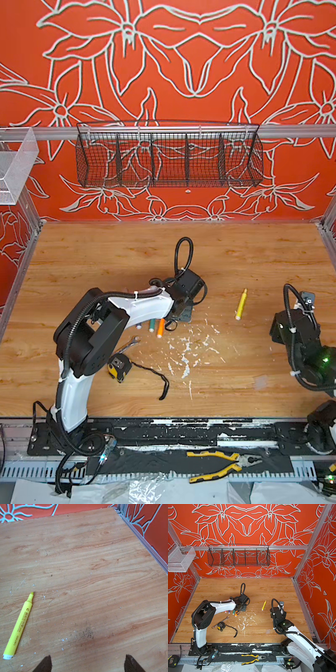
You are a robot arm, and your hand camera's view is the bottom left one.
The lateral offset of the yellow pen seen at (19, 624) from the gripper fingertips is 12 centimetres left.
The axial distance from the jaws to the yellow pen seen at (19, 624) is 10 centimetres.
